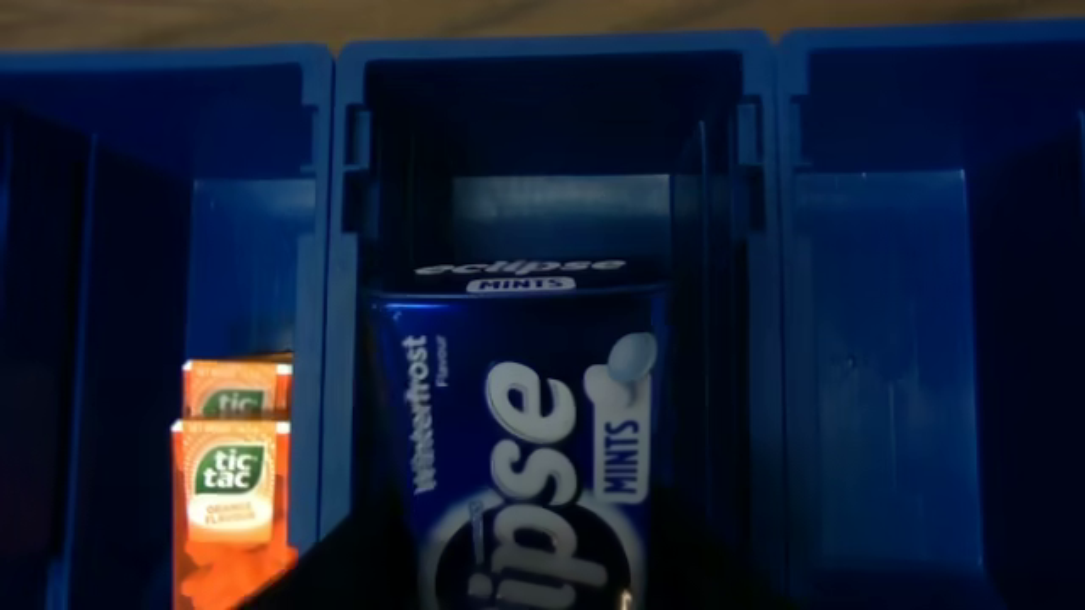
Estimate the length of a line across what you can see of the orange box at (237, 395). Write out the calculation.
True size ≈ 1.7 cm
Edges: (237, 361), (237, 417)
Apparent size = 417 − 361 = 56 px
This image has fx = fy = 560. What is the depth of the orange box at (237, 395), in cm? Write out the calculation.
Distance = focal length × true size / apparent size = 560 × 1.7 / 56 = 17.0 cm
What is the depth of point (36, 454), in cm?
14.4
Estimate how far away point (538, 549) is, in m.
0.085
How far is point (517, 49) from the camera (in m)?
0.126
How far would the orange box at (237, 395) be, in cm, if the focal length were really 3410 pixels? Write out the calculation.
Distance = focal length × true size / apparent size = 3410 × 1.7 / 56 = 103.5 cm
